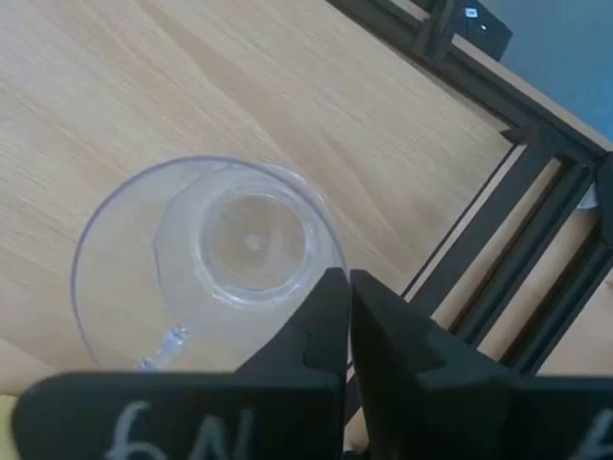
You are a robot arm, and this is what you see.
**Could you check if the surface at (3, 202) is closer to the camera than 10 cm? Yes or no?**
No

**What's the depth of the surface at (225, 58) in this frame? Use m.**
Around 0.19 m.

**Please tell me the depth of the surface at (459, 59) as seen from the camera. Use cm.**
32 cm or so.

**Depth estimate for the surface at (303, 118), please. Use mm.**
It's about 196 mm away.

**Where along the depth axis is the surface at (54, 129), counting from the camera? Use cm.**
Approximately 19 cm.

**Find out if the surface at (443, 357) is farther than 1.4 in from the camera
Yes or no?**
Yes

